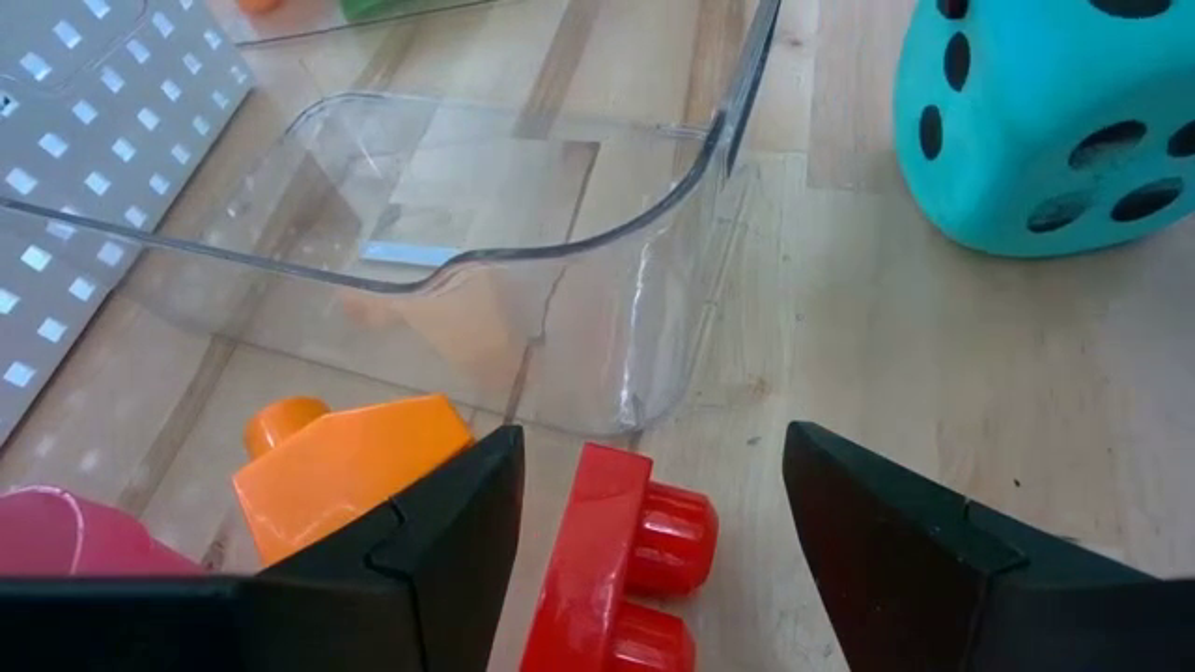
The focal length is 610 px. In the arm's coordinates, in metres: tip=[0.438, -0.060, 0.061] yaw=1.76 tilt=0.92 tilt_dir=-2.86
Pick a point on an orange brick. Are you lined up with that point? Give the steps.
Orange brick: pixel (346, 458)
Spot straight below the gripper: (669, 524)
Error right in the image ≈ -0.089 m
Error up in the image ≈ 0.021 m
Image right, in the arm's axes = (cos(yaw), sin(yaw)) = (cos(1.76), sin(1.76)) = (-0.188, 0.982)
Image up, in the arm's axes = (-sin(yaw), cos(yaw)) = (-0.982, -0.188)
Move = error right · image right + error up · image up = -0.089 · (-0.188, 0.982) + 0.021 · (-0.982, -0.188) = (-0.004, -0.091) m
Goal = tip + move = (0.438, -0.060) + (-0.004, -0.091) = (0.434, -0.151) m
Length of the move = √((-0.004)² + (-0.091)²) = 0.091 m
Lined up (within 0.02 m)? 0.091 ≥ 0.02, so no
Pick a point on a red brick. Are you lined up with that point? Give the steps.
Red brick: pixel (622, 572)
Spot straight below the gripper: (669, 524)
Error right in the image ≈ -0.011 m
Error up in the image ≈ -0.012 m
Image right, in the arm's axes = (cos(yaw), sin(yaw)) = (cos(1.76), sin(1.76)) = (-0.188, 0.982)
Image up, in the arm's axes = (-sin(yaw), cos(yaw)) = (-0.982, -0.188)
Move = error right · image right + error up · image up = -0.011 · (-0.188, 0.982) + (-0.012) · (-0.982, -0.188) = (0.014, -0.009) m
Goal = tip + move = (0.438, -0.060) + (0.014, -0.009) = (0.452, -0.069) m
Length of the move = √(0.014² + (-0.009)²) = 0.017 m
Lined up (within 0.02 m)? 0.017 < 0.02, so yes
